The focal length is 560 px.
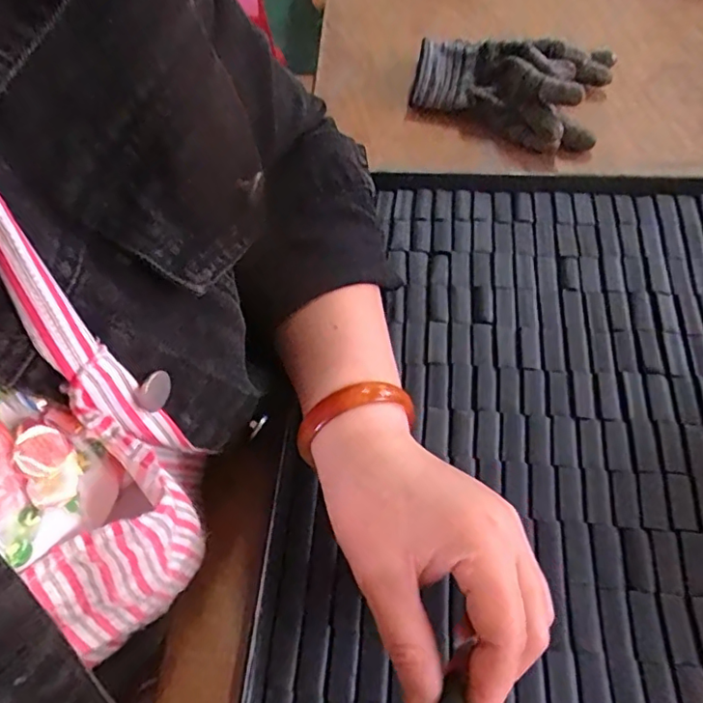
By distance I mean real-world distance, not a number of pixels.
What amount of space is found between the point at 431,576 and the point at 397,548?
0.056 feet

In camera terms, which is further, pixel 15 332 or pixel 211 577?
pixel 211 577

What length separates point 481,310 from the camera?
0.38m

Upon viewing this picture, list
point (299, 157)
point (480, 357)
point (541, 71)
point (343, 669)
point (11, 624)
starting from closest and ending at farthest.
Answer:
point (11, 624), point (343, 669), point (299, 157), point (480, 357), point (541, 71)

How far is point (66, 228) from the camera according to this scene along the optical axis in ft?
0.62

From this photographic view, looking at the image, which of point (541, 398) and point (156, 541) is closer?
point (156, 541)

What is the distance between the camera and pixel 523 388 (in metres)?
0.35

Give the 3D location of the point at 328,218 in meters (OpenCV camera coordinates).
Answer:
(-0.013, -0.076, 0.317)

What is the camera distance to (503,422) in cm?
34.0

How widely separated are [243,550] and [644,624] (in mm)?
220

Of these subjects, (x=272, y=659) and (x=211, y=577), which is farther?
(x=211, y=577)

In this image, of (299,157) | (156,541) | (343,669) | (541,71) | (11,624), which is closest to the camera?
(11,624)

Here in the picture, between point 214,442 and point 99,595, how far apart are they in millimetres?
86

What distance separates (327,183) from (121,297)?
6.19 inches

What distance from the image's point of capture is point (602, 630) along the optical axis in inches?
11.06

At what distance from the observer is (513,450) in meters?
0.33

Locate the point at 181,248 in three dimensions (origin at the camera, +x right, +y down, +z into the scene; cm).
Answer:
(-6.5, -3.9, 21.2)

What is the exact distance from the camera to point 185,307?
0.23 m

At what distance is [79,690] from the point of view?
21.5 centimetres

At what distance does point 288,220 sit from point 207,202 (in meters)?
0.10

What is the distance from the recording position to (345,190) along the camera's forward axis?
0.33m

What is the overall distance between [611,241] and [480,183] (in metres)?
0.11

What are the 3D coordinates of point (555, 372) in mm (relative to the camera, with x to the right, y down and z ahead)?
(131, 13, 356)
